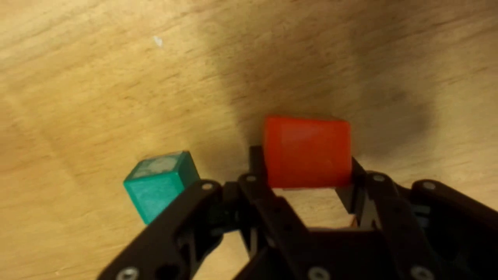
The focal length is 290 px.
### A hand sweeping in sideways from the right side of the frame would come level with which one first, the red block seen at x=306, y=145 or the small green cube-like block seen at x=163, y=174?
the red block

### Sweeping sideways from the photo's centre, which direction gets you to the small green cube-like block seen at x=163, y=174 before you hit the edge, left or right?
left

